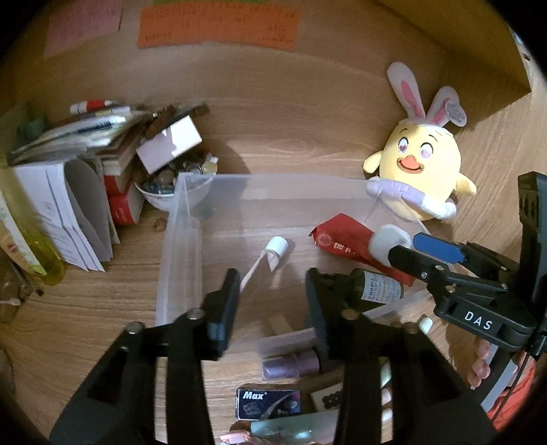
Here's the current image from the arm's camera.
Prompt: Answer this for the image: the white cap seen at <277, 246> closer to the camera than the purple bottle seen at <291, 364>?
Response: No.

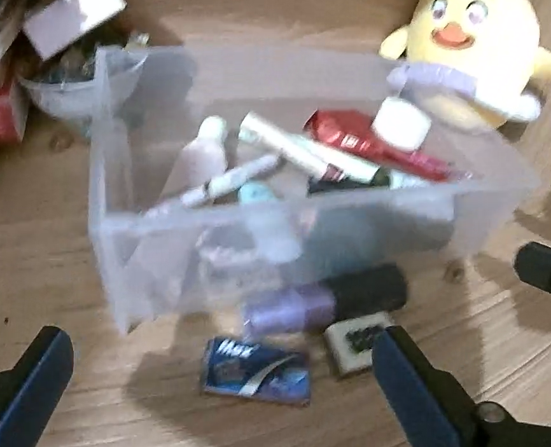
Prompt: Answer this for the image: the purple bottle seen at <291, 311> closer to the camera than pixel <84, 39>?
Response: Yes.

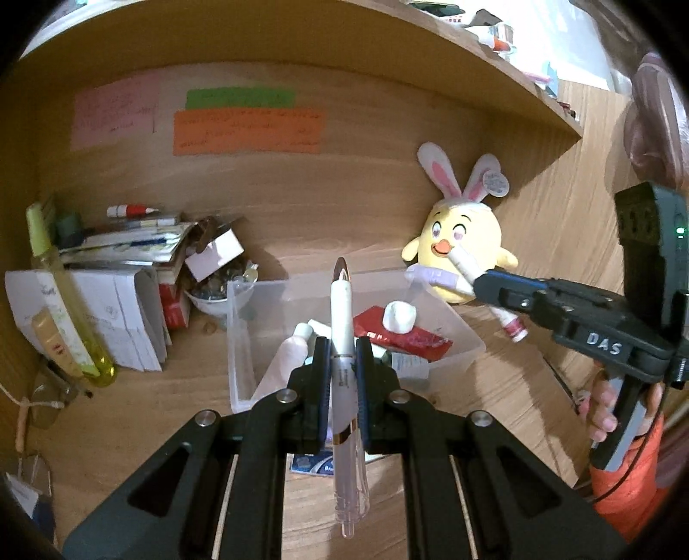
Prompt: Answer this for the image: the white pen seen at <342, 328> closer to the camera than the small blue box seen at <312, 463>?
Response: Yes.

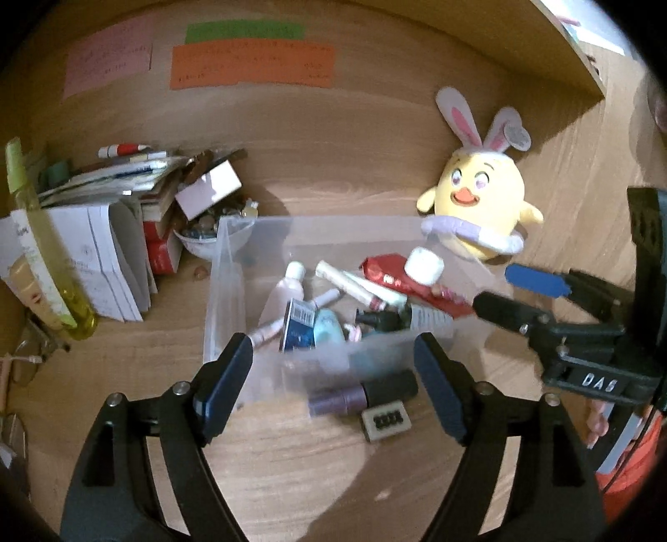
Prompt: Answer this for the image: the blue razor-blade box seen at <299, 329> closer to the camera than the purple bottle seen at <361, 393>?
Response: No.

